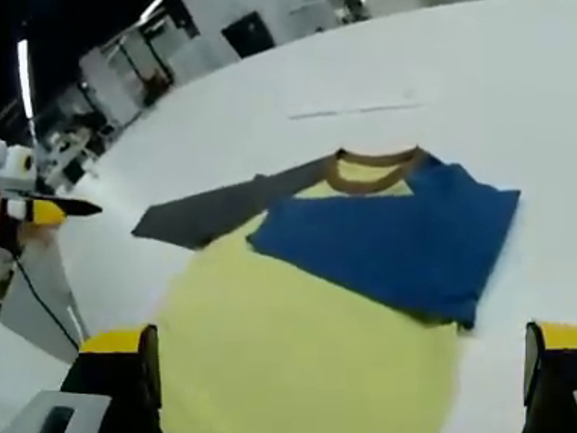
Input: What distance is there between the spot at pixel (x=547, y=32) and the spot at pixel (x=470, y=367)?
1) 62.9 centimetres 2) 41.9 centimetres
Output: 1
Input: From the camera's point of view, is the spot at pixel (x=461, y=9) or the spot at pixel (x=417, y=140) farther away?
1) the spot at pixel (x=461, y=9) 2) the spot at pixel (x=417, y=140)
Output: 1
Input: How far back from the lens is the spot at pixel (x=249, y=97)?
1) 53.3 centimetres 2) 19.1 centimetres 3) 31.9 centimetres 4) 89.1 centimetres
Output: 4
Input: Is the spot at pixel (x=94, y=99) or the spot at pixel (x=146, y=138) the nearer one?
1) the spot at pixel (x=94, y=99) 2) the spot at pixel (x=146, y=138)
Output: 2
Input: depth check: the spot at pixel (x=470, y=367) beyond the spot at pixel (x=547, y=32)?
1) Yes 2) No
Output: 2
